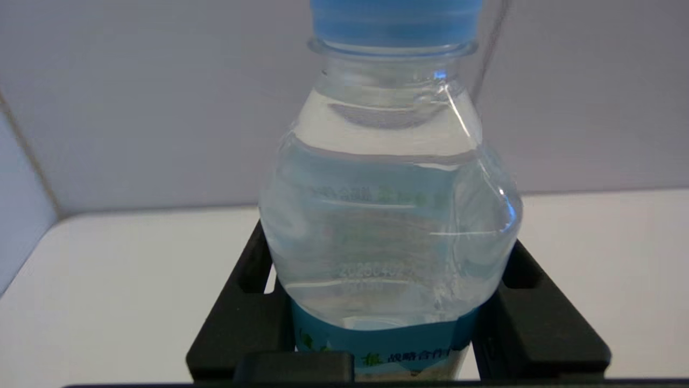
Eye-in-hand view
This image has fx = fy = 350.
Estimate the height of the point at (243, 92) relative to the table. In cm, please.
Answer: around 13.4 centimetres
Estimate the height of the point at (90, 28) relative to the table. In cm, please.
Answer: around 18.0 centimetres
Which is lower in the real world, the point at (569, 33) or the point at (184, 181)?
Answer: the point at (184, 181)
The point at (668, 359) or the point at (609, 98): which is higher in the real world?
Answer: the point at (609, 98)
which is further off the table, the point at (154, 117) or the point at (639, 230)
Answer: the point at (154, 117)
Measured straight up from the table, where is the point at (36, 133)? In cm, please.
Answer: around 9.4 centimetres
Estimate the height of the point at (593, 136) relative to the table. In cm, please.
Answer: around 9.3 centimetres
